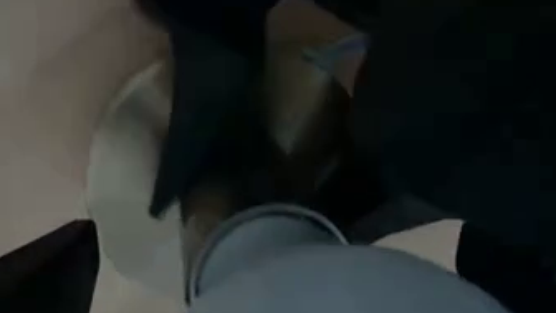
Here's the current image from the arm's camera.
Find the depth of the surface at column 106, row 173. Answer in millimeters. 186 millimeters
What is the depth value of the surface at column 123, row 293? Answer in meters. 0.202 meters
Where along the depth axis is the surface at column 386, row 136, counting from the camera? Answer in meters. 0.067 meters
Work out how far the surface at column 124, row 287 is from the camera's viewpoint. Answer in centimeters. 20.2 centimeters
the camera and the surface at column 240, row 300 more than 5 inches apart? nope
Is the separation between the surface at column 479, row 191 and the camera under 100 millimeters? yep
